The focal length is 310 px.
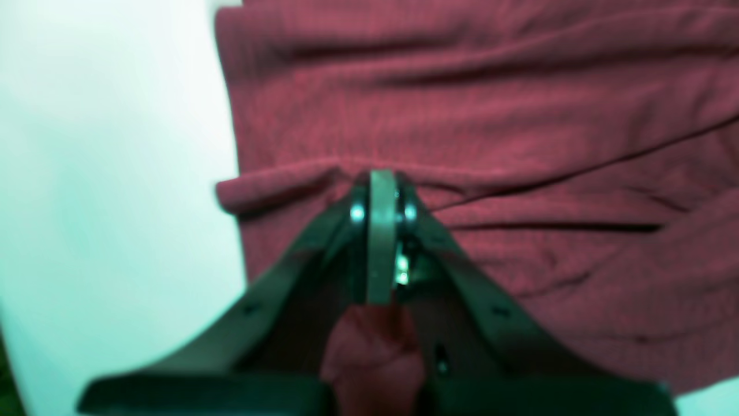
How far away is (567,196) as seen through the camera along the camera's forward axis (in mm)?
172

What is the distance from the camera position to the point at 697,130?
16.2 cm

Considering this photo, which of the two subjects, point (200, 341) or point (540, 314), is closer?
point (200, 341)

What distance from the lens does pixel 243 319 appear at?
0.197ft

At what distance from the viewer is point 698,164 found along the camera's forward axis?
165 mm

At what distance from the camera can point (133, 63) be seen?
19.6 centimetres

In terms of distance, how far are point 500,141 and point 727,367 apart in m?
0.167

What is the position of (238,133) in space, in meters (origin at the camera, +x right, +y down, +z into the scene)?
(-0.083, -0.047, 0.190)

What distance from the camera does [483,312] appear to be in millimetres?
63

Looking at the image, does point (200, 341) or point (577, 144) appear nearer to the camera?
point (200, 341)

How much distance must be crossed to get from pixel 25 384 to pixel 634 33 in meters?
0.456

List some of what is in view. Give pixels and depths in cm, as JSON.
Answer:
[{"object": "t-shirt", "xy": [519, 115], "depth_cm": 17.1}]

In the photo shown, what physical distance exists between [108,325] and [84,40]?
0.189 metres

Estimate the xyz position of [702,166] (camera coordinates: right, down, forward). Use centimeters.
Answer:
(17.5, -2.4, 16.5)

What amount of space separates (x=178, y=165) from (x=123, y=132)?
0.144ft

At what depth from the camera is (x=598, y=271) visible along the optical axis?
0.568 ft

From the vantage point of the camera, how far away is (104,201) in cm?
20.5
